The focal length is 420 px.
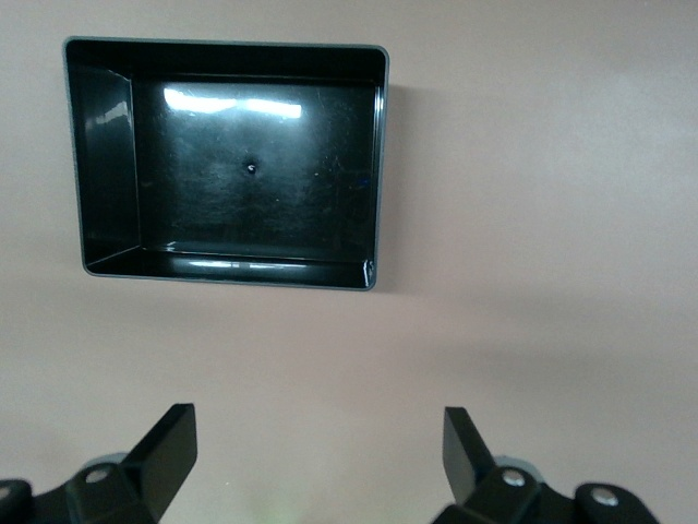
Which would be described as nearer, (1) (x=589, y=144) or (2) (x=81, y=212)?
(2) (x=81, y=212)

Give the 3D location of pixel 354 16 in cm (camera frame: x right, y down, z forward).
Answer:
(0.4, -28.6, 48.6)

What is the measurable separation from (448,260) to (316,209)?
17.8 cm

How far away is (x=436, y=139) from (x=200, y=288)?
35.8 cm

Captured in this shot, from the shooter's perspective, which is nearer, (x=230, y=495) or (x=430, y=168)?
(x=430, y=168)

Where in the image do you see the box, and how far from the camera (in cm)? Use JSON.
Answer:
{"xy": [251, 186], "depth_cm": 52.8}

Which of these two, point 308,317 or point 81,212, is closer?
point 81,212

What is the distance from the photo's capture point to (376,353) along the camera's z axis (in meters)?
0.562

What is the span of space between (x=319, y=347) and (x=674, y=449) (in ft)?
1.641

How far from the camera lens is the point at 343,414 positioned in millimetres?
582

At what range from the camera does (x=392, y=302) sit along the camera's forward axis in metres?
0.548

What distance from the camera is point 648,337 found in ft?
1.768

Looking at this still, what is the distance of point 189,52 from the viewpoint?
0.430 metres

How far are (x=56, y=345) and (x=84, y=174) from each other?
276 millimetres

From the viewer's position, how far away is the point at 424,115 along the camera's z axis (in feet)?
1.649

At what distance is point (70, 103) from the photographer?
0.427 meters

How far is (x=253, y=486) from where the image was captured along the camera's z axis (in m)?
0.612

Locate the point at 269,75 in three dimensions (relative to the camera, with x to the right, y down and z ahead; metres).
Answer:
(-0.097, -0.223, 0.498)
